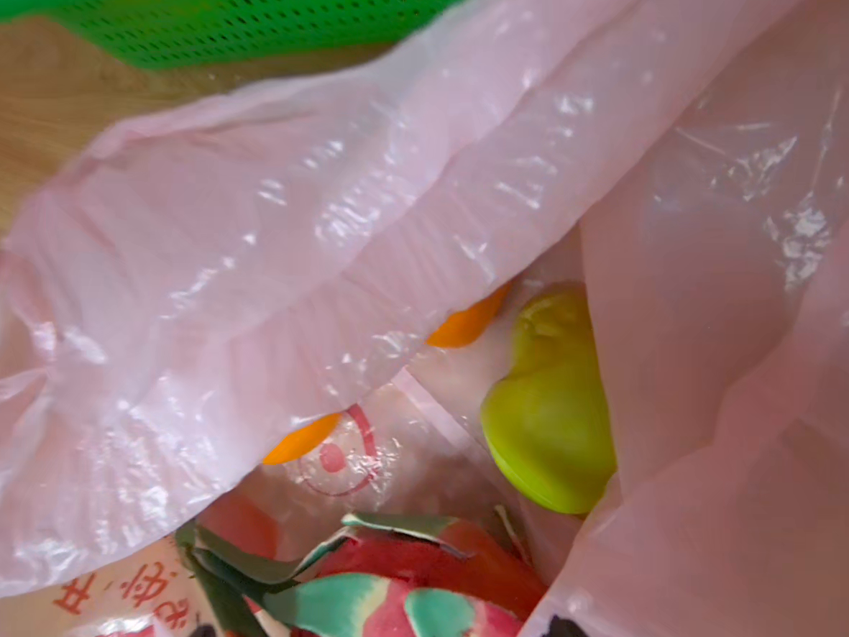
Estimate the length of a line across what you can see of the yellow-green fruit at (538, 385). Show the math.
Actual size ≈ 8.1 cm
Opposite edges: (524, 308), (563, 513)
Apparent size = sqrt((563 - 524)^2 + (513 - 308)^2) = 209 px
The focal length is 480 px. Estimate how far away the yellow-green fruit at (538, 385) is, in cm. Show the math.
Depth = focal length * actual size / apparent size = 480 * 8.1 / 209 = 18.6 cm
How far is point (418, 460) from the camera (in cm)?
23.6
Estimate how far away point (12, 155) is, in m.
0.326
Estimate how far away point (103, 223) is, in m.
0.114
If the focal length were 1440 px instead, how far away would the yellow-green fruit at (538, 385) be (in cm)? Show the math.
Depth = focal length * actual size / apparent size = 1440 * 8.1 / 209 = 55.8 cm
